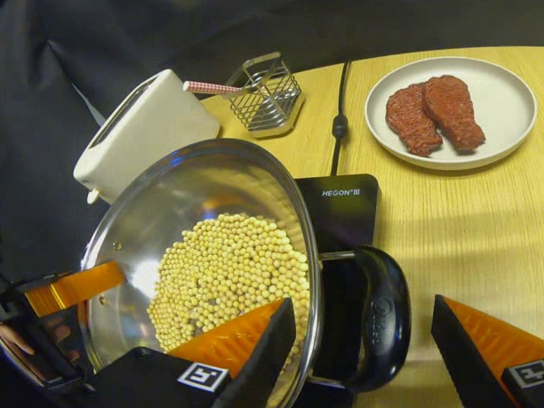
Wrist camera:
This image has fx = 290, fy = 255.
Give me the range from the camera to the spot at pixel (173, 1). 40.4 centimetres
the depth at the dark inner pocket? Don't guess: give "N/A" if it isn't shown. N/A
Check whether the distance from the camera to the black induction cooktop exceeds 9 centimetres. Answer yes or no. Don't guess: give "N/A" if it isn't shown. yes
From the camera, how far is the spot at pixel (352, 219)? 21.4 centimetres
